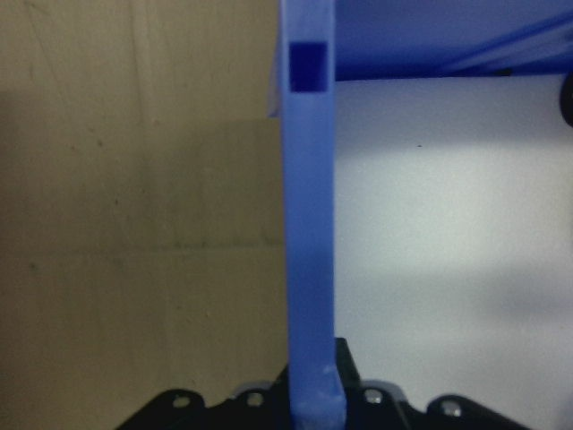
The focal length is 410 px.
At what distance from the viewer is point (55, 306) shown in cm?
29.5

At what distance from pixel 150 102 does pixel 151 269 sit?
0.11 m

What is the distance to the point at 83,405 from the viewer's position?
1.021 ft

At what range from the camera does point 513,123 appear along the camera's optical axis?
278 mm

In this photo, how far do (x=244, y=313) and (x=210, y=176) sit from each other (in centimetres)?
10.1

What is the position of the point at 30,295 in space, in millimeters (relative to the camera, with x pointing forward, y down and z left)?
(293, 57, 184)

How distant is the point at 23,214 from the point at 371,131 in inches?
9.54

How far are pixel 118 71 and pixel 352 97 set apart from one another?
0.15m

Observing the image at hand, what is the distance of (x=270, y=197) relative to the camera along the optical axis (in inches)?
11.16

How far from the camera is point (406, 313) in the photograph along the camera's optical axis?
0.30 metres

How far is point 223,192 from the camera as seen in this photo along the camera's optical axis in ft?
0.93

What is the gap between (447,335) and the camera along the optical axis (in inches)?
12.06

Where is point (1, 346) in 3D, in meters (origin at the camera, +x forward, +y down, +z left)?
(0.300, 0.096, 0.211)

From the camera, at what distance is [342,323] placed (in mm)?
302

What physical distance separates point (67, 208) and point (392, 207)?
0.22 metres

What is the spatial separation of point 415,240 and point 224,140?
0.15 meters

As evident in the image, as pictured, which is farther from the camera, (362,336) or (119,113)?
(362,336)

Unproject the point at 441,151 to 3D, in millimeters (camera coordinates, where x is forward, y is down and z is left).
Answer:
(280, -42, -102)

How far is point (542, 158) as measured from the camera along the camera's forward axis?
282 mm

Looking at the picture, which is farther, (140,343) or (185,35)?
(140,343)

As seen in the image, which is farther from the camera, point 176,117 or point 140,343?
point 140,343
